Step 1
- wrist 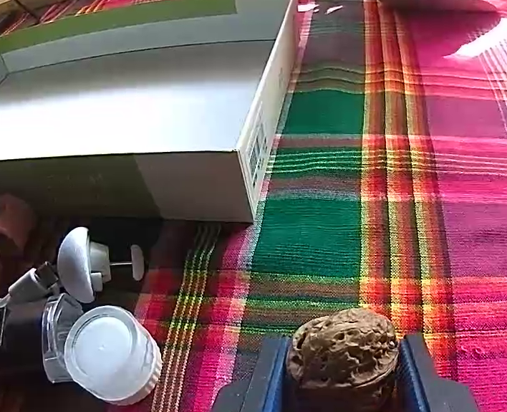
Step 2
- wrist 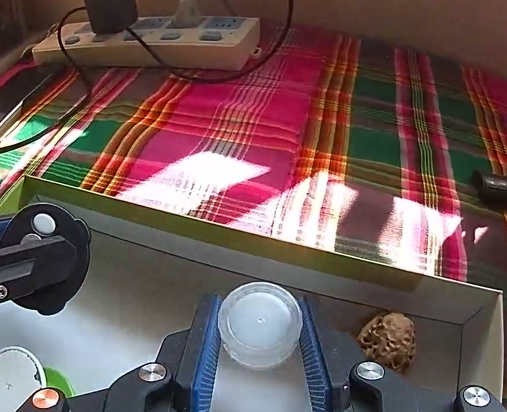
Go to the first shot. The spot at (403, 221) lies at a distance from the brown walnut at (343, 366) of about 7.3 cm.
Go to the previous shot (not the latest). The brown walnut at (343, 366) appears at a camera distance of 9.8 cm.
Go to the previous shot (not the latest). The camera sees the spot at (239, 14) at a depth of 24.9 cm.
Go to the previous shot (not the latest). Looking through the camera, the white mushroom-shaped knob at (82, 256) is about 13.7 cm away.
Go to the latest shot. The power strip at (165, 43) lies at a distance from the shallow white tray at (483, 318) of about 30.9 cm.
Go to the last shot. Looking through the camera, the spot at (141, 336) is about 14.6 cm away.
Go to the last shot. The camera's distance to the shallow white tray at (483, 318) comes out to 12.2 cm.
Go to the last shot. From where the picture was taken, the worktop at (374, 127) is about 24.2 cm away.
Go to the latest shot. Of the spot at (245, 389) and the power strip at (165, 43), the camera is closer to the spot at (245, 389).
